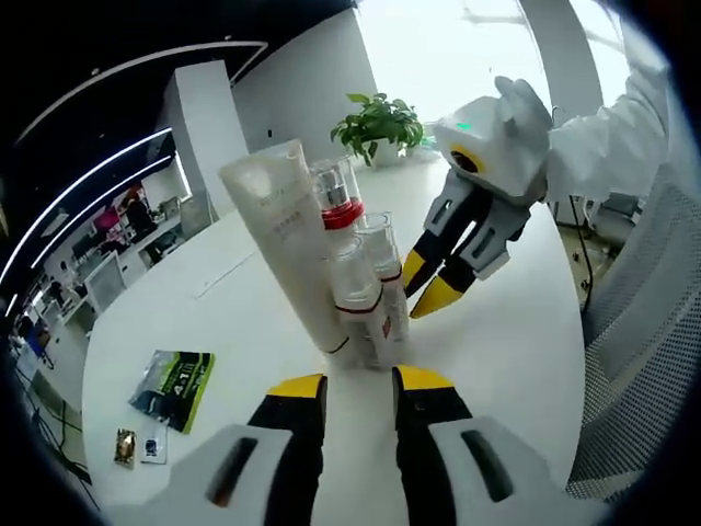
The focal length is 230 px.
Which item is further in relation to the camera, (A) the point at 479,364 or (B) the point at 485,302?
(B) the point at 485,302

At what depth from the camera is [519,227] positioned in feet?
0.445

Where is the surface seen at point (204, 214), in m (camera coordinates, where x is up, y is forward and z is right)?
(0.427, 1.673, -1.316)

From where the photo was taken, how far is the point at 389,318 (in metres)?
0.171

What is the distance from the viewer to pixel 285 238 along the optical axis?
0.127 meters

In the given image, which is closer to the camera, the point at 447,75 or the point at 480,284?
the point at 480,284

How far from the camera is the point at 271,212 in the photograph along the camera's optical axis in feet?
0.388

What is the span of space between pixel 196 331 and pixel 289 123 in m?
3.111

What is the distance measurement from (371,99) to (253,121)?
9.693 feet

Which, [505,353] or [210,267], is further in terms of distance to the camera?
[210,267]

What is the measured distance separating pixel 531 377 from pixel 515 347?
35 millimetres

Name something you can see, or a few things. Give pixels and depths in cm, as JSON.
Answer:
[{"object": "red-collared pump bottle", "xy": [336, 197], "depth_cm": 16.3}, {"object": "white table", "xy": [197, 318], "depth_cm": 31.3}, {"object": "cream tube", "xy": [287, 247], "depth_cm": 12.8}]

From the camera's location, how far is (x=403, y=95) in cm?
185.5

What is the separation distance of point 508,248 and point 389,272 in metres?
0.234

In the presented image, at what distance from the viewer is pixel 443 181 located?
1.935 ft

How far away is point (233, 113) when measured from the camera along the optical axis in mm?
2126

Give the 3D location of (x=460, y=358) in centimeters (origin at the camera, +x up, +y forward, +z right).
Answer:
(-8.3, 17.4, 9.1)

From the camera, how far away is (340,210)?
16.3cm
